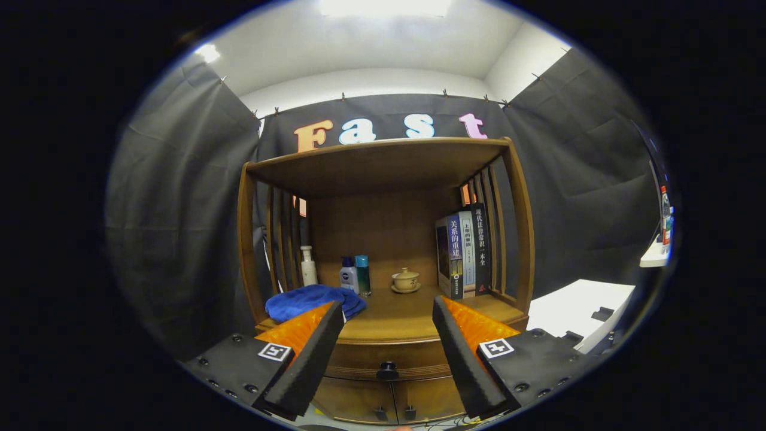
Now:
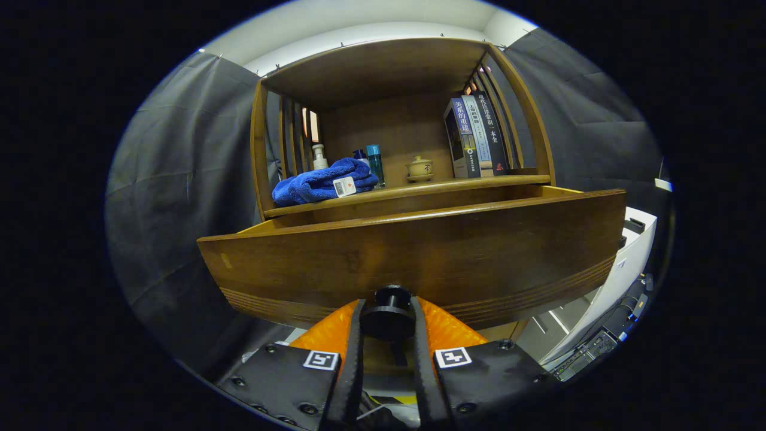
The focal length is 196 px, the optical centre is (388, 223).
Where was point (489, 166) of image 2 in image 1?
[472, 288]
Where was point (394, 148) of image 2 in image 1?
[381, 250]
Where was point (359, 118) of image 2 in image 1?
[350, 214]
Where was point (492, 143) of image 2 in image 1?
[480, 266]
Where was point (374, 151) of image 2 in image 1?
[363, 263]
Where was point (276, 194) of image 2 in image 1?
[269, 309]
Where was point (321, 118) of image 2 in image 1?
[310, 206]
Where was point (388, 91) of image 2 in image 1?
[382, 188]
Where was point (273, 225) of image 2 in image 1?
hidden
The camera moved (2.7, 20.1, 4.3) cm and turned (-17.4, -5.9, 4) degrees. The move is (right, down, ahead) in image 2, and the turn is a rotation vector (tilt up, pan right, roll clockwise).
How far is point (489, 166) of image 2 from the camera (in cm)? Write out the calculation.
In image 1: (472, 288)
Lens distortion: too large to triangulate
Depth ~ 42.7 cm
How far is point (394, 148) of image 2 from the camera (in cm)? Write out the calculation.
In image 1: (381, 250)
Lens distortion: too large to triangulate
Depth ~ 63.0 cm
